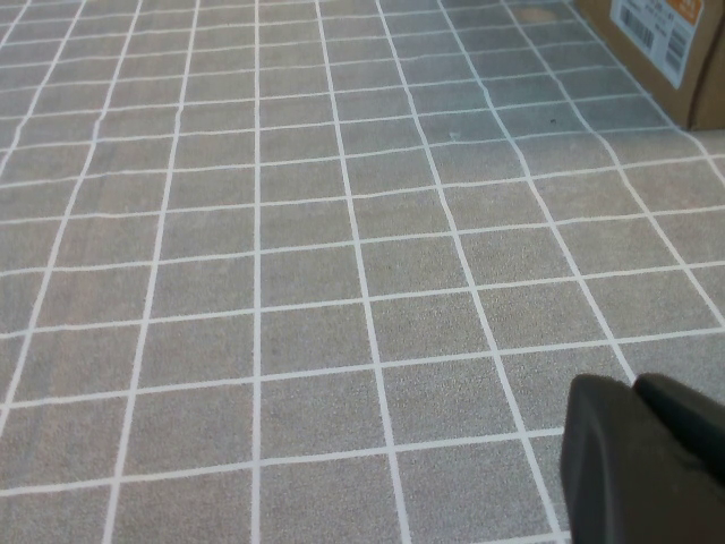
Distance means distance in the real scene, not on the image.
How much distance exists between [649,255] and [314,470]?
7.23 inches

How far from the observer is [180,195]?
36.5cm

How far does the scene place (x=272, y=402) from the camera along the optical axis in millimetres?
261

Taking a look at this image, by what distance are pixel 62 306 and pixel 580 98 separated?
12.45 inches

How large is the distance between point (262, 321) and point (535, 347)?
0.114m

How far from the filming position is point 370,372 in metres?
0.271

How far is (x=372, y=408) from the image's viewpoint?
0.258 meters

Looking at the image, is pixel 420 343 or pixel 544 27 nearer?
pixel 420 343

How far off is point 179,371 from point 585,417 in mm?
207

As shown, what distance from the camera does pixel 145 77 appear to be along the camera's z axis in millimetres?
469

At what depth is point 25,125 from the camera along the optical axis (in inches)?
16.86

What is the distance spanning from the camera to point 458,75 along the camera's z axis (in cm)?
45.2

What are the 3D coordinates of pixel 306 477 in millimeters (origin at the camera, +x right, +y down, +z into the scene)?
(-18, 66, 237)

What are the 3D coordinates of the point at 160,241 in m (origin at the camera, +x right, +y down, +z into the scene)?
(-0.097, -0.022, 0.337)

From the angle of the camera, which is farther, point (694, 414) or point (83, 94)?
point (83, 94)

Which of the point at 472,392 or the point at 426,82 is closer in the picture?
the point at 472,392

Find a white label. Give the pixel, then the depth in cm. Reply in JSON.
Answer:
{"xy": [657, 40], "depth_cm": 40.2}

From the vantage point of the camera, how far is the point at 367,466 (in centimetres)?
23.9
